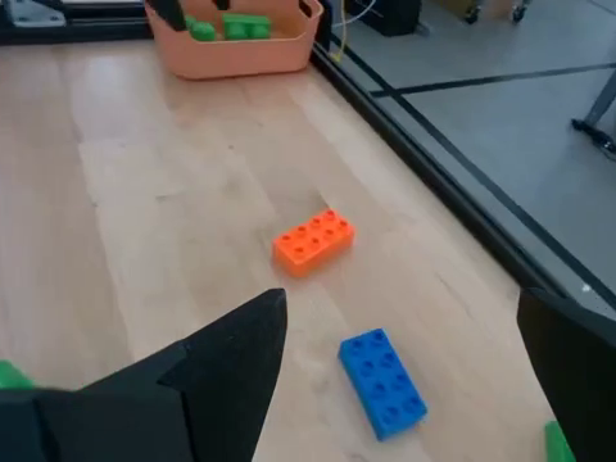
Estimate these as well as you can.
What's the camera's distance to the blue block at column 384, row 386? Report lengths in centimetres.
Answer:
I'd say 25.7 centimetres.
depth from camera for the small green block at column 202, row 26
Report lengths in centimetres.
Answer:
About 50.8 centimetres.
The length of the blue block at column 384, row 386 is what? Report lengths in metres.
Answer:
0.064 metres, roughly.
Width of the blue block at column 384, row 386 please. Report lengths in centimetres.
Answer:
3.3 centimetres
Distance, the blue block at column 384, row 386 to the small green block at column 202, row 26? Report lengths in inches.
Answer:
About 18.9 inches apart.
